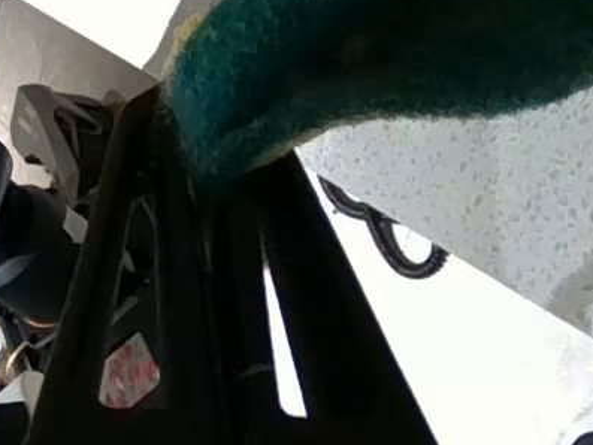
the spot at pixel 392,196 depth (from camera)	47.0 centimetres
depth order the spot at pixel 483,160 vs the spot at pixel 475,365 - farther	the spot at pixel 475,365
depth difference (the spot at pixel 547,362 farther than the spot at pixel 571,211)	108.3 centimetres
the spot at pixel 583,145 depth from viewpoint	38.9 centimetres
distance camera to the spot at pixel 151,42	68.1 centimetres
